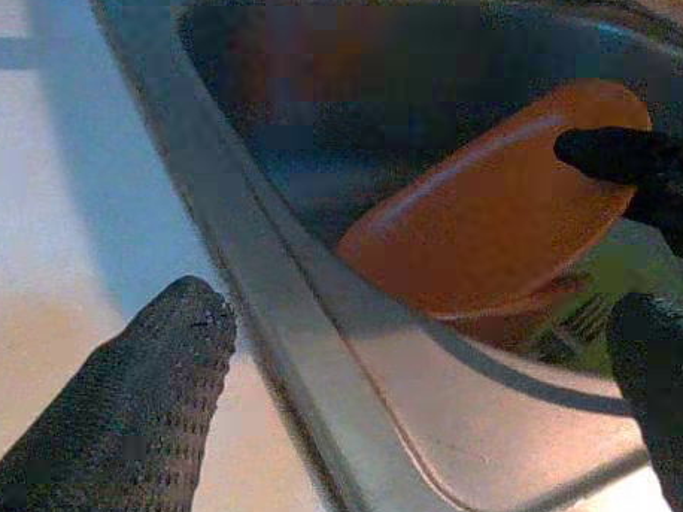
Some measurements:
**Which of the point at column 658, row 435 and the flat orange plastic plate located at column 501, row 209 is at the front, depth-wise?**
It's the point at column 658, row 435.

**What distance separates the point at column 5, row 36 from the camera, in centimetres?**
Looks like 26.2 cm.

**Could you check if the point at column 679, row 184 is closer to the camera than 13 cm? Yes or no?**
no

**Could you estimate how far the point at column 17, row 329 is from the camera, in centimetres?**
It's roughly 15.1 cm from the lens.

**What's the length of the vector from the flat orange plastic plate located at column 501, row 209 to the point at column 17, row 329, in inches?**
Close to 10.5 in.

